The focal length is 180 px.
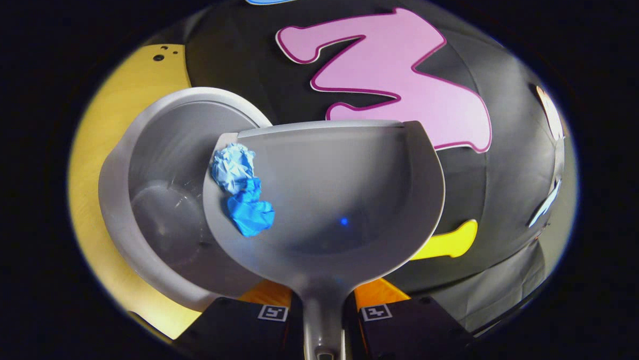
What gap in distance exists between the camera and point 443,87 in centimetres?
16.8

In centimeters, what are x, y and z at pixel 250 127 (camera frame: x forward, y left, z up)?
(18.2, 8.1, 7.2)

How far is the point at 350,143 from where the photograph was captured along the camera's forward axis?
15.3 centimetres

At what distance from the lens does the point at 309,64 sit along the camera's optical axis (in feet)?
0.66

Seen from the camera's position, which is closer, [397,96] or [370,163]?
[370,163]

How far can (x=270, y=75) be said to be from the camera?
8.76 inches

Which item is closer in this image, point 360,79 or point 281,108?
point 360,79

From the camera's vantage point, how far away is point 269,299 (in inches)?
2.95

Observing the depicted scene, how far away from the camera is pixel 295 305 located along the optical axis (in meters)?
0.07

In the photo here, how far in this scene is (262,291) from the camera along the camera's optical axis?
3.24 inches

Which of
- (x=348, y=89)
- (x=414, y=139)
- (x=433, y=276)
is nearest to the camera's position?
(x=414, y=139)

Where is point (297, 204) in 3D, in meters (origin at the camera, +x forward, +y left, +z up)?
(0.151, 0.020, -0.025)

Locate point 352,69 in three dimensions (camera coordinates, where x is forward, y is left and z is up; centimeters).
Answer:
(19.3, -4.6, 17.9)

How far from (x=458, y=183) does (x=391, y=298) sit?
275 mm

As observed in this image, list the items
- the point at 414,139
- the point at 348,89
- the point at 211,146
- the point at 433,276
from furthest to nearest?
the point at 433,276 → the point at 348,89 → the point at 211,146 → the point at 414,139

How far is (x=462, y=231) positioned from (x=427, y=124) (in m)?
0.29

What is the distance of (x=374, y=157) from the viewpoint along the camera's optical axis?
149 millimetres

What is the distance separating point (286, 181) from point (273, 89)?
18.8 cm

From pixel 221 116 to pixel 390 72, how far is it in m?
0.23

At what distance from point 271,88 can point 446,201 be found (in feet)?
1.25

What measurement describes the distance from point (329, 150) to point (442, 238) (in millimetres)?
352

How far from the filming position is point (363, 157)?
0.15m

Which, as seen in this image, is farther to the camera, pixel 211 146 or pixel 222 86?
pixel 222 86
